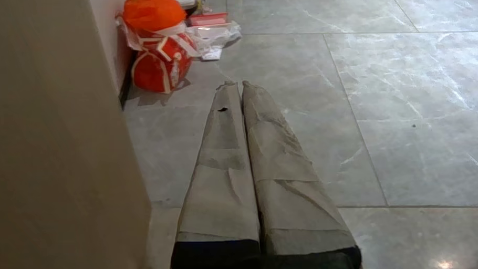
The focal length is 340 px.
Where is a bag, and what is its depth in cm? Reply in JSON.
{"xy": [154, 15], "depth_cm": 103.1}
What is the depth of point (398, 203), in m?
0.881
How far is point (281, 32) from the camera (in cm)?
146.9
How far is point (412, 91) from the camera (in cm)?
118.3
